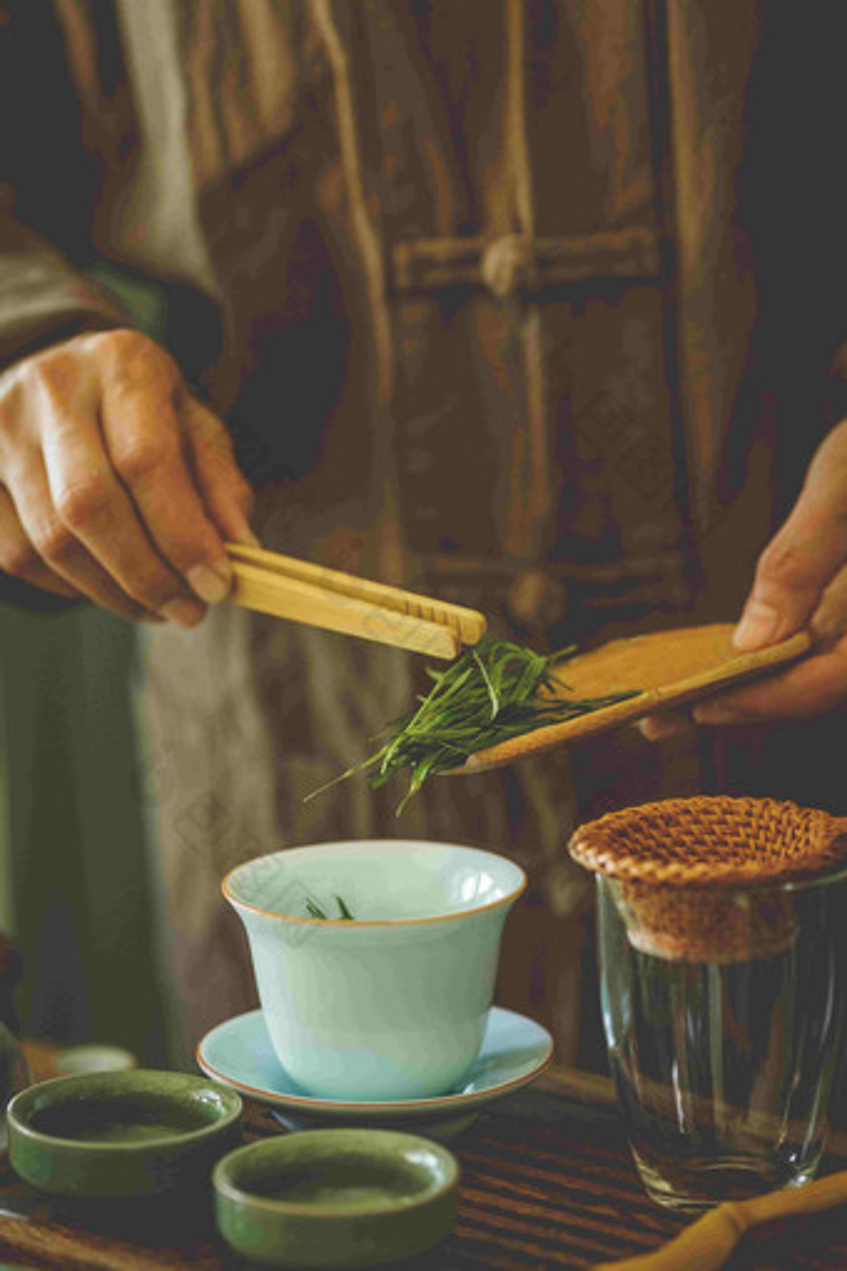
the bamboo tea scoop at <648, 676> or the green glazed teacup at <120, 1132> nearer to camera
It looks like the green glazed teacup is nearer.
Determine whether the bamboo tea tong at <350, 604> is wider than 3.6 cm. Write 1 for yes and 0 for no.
0
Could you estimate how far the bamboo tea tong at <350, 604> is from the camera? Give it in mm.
It's about 812 mm away.
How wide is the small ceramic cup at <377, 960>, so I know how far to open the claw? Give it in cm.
About 8.6 cm across.
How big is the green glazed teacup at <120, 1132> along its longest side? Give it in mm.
Looks like 65 mm.
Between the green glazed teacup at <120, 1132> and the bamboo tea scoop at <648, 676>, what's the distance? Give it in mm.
It's about 263 mm.
